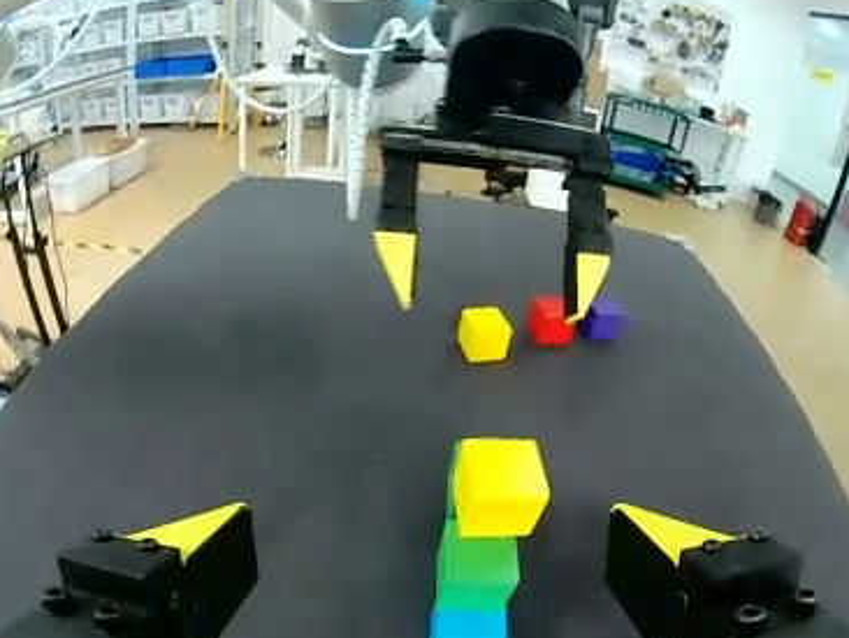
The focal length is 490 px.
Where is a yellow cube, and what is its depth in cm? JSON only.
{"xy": [504, 490], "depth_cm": 17.7}
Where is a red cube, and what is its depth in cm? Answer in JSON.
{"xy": [550, 328], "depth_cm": 40.7}
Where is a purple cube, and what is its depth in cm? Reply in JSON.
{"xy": [606, 316], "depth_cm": 41.7}
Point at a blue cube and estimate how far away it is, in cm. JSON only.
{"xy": [467, 636], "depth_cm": 18.0}
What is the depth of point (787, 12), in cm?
307.3
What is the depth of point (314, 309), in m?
0.41
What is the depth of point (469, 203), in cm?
66.1
